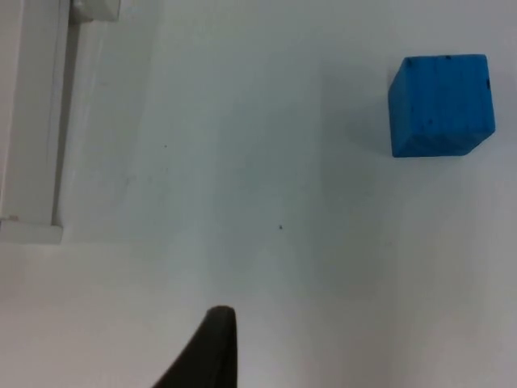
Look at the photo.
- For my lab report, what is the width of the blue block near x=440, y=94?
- 6.4 centimeters
